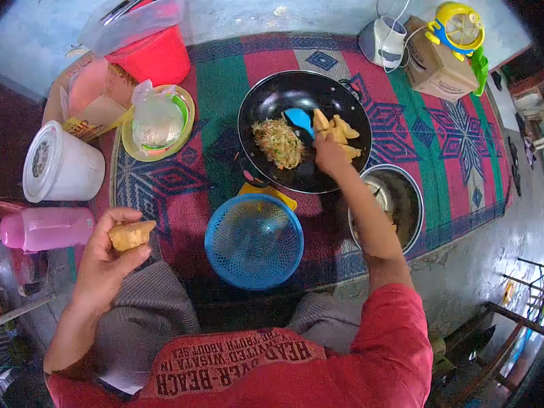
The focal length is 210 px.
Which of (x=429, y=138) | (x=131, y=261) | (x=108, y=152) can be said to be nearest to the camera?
(x=131, y=261)

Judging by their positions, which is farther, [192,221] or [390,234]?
[192,221]

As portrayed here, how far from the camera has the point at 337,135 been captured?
54.6 cm

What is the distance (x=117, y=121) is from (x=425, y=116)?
3.790 feet

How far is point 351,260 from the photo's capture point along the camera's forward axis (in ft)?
1.912

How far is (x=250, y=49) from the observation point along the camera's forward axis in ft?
1.941

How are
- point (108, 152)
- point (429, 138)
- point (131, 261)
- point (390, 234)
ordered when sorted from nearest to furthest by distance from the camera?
point (131, 261) → point (390, 234) → point (108, 152) → point (429, 138)

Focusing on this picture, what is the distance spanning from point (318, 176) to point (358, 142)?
0.152m

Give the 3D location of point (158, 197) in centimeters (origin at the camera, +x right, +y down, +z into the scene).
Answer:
(-33.3, -2.2, 55.1)

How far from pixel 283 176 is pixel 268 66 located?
0.386 m

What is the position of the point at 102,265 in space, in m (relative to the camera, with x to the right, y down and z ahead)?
(-0.165, 0.060, 0.148)

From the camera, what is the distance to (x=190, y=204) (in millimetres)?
555

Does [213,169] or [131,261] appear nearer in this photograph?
[131,261]

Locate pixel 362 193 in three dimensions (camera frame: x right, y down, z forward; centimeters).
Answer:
(16.3, -2.0, 35.2)

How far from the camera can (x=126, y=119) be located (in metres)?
0.487

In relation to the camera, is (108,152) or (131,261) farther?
(108,152)

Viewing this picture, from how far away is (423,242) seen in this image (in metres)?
0.600

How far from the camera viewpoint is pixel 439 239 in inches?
23.50

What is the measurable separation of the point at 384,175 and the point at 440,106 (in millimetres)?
543

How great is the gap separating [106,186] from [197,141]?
35.3 centimetres

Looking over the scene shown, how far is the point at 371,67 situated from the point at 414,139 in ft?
1.043

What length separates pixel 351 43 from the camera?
0.614 m

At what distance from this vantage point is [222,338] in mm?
236
